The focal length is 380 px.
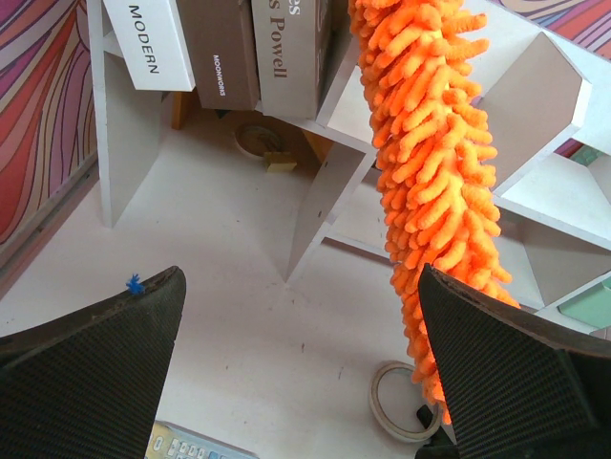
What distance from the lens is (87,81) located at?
51.2cm

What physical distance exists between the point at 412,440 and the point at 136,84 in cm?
44.8

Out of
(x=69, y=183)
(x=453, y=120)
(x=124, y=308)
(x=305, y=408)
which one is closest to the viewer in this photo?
(x=124, y=308)

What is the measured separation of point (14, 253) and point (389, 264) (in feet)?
1.708

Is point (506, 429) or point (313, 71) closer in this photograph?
point (506, 429)

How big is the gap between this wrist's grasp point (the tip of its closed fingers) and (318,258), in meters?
0.413

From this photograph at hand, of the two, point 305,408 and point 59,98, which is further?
point 59,98

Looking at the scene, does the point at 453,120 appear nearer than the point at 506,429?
No

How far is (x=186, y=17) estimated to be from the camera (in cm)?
22.7

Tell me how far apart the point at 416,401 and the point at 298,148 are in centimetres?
46.5

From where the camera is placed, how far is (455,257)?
18.8cm

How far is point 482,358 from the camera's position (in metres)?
0.094

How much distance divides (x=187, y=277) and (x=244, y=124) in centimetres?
34.5

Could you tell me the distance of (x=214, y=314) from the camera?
1.477 feet

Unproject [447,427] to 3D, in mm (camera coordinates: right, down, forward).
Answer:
(170, 239, 447)

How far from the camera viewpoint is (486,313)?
9.3 centimetres

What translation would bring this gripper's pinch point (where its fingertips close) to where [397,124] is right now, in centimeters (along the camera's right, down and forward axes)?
(5.0, -7.2, 4.6)

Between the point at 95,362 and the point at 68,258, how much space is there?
1.350 feet

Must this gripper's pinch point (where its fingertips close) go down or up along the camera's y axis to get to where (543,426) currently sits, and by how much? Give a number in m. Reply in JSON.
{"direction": "down", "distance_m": 0.020}

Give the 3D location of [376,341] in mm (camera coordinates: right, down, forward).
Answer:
(96, 152, 506)

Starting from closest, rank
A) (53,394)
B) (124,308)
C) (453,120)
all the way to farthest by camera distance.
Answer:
(53,394) → (124,308) → (453,120)

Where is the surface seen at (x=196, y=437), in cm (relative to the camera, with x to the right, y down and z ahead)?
(-10.4, 19.8, 35.4)

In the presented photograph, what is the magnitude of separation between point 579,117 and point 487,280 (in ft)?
0.676

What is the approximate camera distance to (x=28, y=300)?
0.388 m

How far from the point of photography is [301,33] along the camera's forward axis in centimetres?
24.5

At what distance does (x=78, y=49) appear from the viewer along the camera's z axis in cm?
46.7

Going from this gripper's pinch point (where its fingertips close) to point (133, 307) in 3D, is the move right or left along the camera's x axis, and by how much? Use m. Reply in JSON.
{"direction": "left", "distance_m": 0.047}
